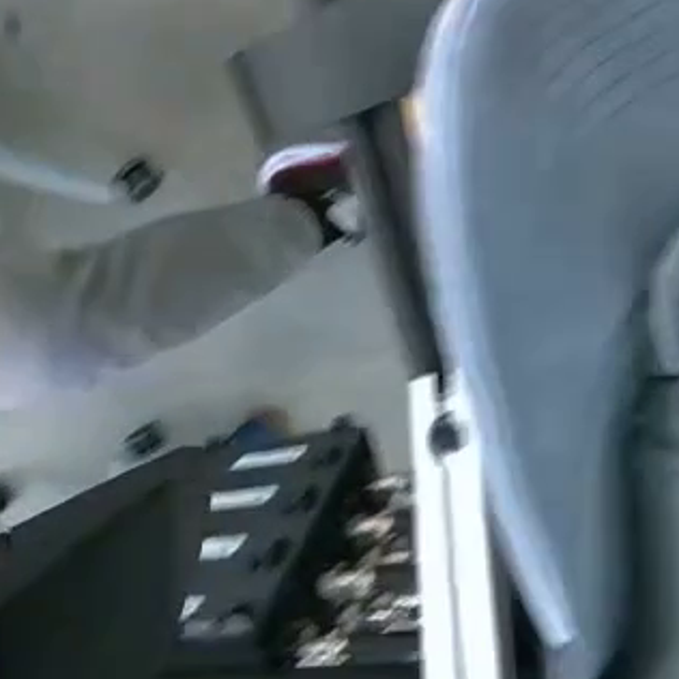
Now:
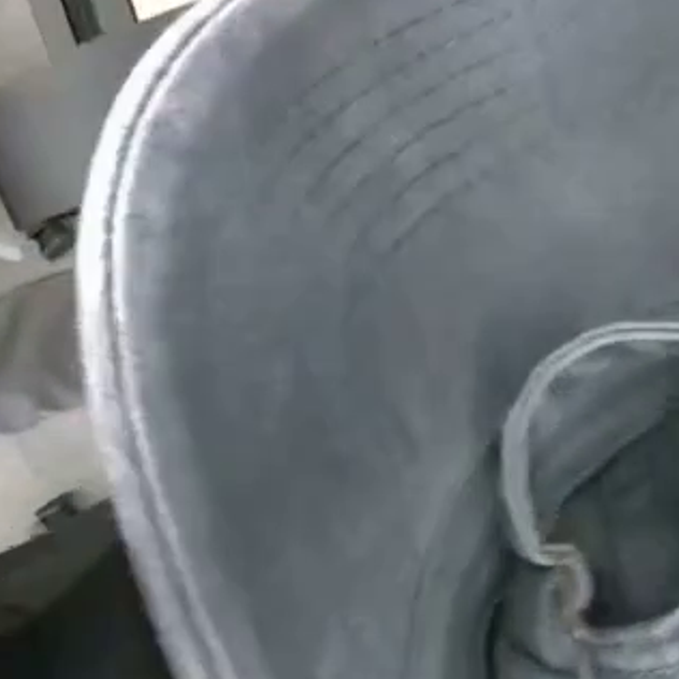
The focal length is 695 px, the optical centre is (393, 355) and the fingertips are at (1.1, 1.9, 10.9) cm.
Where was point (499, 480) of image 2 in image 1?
[649, 313]
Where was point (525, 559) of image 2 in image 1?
[665, 371]
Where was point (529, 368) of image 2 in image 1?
[676, 230]
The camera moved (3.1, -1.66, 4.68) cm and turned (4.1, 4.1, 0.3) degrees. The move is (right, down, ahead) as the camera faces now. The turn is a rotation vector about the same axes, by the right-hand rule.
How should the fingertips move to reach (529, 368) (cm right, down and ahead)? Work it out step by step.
Match in image 1: (676, 230)
Lens distortion: small
Without the rotation = (676, 230) rotated by (-4.1, -4.1, -0.3) degrees = (617, 282)
Disparity in x = 617 - 529 = 88 px
Pixels from centre = 617 - 393 = 224 px
Depth = (focal length * move right - pixels from centre * move ahead) / disparity = (695 * 3.1 - 224 * 4.68) / 88 = (2154.5 - 1048.32) / 88 = 1106.18 / 88 = 12.6 cm
Right of the camera = (x - centre x) * depth / focal length = (529 - 393) * 12.6 / 695 = 2.5 cm
Down from the camera = (y - centre y) * depth / focal length = (368 - 355) * 12.6 / 695 = 0.2 cm
Offset = (right, down, depth) - fingertips = (2.5, 0.2, 12.6) - (1.1, 1.9, 10.9) = (1.4, -1.7, 1.7) cm
If I closed now, would that point be between the fingertips? no
